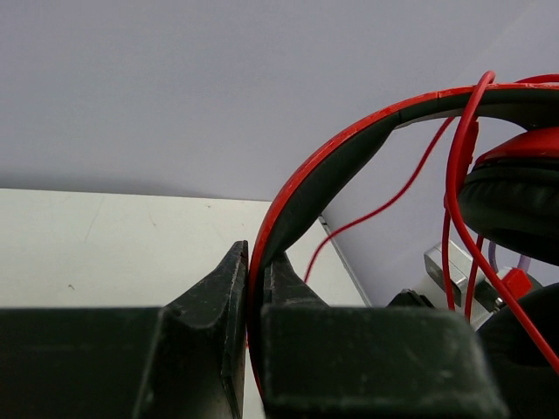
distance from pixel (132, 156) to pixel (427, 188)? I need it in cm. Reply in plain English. About 61.8 centimeters, straight-line.
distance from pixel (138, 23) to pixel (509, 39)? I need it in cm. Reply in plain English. About 68.5 centimeters, straight-line.
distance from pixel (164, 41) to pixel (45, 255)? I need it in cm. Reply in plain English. About 33.2 centimeters, straight-line.
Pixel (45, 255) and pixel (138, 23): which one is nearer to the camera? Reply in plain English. It's pixel (138, 23).
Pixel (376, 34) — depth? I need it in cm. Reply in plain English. 54.8 centimeters or so.
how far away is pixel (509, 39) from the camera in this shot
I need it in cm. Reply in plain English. 66.3 centimeters, roughly.
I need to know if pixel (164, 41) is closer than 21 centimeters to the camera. No.
